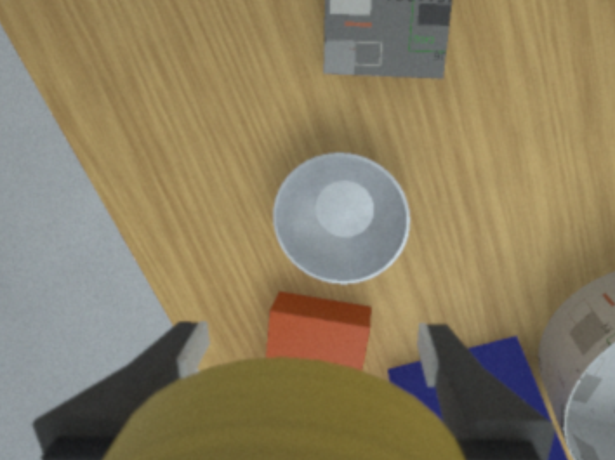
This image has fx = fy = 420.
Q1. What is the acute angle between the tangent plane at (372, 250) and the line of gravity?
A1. 41°

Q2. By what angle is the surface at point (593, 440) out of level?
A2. 84°

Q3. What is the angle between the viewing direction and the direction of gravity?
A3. 22°

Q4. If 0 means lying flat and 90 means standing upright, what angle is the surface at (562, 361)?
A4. 85°

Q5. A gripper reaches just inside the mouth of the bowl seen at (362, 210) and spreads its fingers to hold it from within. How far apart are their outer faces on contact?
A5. 11.2 cm

